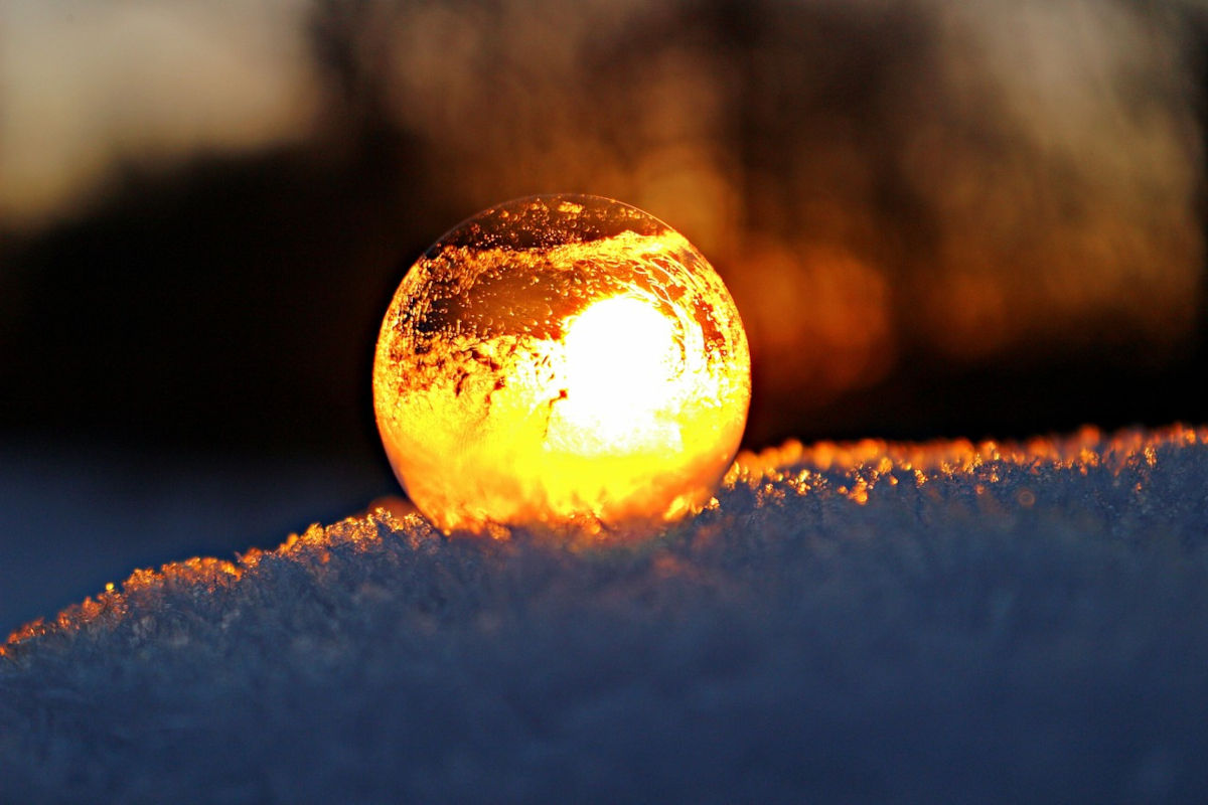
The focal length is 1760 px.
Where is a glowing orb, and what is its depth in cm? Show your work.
Pixel: (562, 369)
Endpoints: (373, 387), (747, 351)
Size in the image = √((747 - 373)² + (387 - 351)²) = 376 px
Real size ≈ 4.5 cm
Depth = focal length · real size / size in the image = 1760 · 4.5 / 376 = 21.1 cm
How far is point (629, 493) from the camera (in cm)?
21.2
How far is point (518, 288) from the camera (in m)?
0.210
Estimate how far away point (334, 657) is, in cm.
18.5
